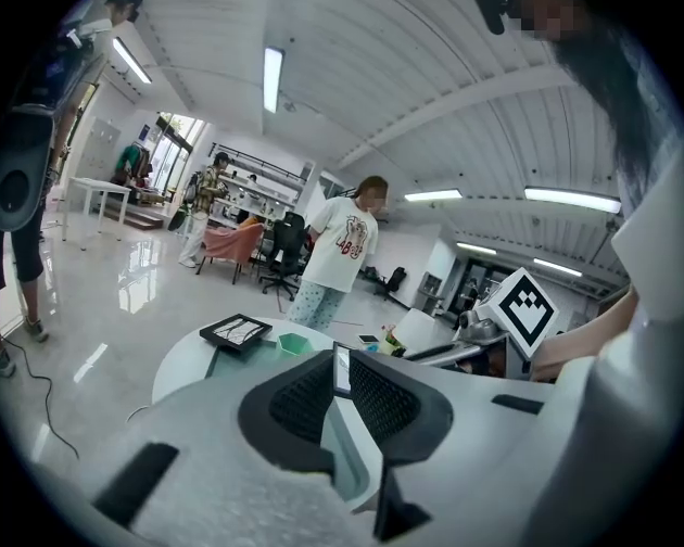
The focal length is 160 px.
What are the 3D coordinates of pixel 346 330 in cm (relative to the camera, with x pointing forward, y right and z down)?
(217.2, 6.6, 78.0)

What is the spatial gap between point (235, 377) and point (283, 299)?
2259 mm

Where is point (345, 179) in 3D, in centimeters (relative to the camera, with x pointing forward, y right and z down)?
(371.7, 9.3, -232.2)

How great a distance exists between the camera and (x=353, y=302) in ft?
11.38

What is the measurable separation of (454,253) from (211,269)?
6.31 metres

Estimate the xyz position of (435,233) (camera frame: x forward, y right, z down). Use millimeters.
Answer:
(4343, 2742, -1157)

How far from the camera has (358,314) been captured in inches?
115.37

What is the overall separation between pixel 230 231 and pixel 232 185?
1755mm

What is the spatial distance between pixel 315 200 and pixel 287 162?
1.31 meters

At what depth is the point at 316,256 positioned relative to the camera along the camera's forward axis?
104.5 centimetres

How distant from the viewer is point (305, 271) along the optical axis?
3.543ft

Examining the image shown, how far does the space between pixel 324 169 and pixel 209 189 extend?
2736 mm

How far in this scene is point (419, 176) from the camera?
2694 millimetres

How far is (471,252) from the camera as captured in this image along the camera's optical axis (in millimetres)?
5068

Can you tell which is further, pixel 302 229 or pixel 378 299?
pixel 378 299

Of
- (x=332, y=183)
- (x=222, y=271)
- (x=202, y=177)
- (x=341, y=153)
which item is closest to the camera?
(x=202, y=177)

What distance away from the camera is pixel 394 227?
17.899ft

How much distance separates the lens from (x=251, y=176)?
2886mm

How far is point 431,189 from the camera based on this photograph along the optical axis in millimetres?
2844

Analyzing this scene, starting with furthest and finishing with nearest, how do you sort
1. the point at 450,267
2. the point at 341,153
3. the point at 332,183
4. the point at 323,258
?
the point at 450,267, the point at 332,183, the point at 341,153, the point at 323,258

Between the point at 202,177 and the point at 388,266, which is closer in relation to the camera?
the point at 202,177

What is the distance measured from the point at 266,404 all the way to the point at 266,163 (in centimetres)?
491.9
